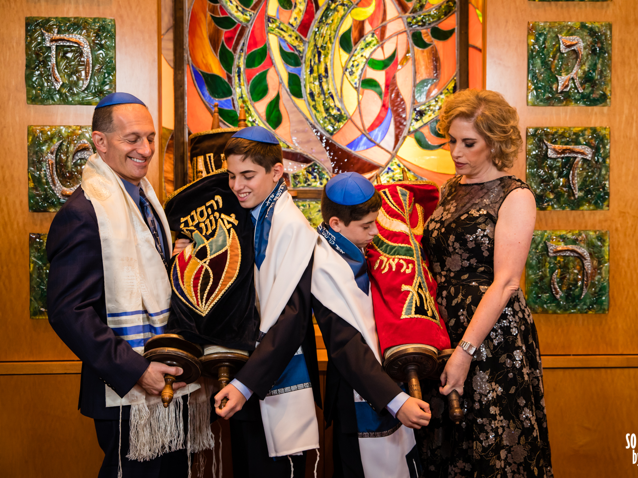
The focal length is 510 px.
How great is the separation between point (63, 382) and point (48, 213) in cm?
91

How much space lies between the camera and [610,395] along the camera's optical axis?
9.07 ft

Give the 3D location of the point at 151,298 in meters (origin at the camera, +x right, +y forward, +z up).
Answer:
(-0.59, 1.83, -0.21)

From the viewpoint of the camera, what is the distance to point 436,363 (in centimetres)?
166

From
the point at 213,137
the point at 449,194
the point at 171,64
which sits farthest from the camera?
the point at 171,64

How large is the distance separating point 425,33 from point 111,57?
1.84m

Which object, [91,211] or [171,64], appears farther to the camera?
[171,64]

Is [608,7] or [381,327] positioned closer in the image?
[381,327]

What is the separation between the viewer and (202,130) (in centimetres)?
312

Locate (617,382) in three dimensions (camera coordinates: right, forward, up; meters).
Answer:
(1.64, 2.77, -0.79)

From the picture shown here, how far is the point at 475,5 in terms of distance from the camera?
10.0 ft

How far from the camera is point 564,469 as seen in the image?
2762mm

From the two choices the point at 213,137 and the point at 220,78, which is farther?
the point at 220,78

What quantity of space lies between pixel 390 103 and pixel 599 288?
5.32ft

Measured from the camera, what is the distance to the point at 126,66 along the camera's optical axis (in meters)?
2.80

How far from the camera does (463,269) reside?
1.98m

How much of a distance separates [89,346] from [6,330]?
1443 mm

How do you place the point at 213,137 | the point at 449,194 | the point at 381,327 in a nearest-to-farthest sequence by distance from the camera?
the point at 381,327, the point at 449,194, the point at 213,137

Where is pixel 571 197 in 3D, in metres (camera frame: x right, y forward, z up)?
(1.40, 2.80, 0.23)

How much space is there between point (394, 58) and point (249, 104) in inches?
37.1

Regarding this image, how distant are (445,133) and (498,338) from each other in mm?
863

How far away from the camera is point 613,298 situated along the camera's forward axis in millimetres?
2819

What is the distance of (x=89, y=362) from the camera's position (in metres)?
1.71
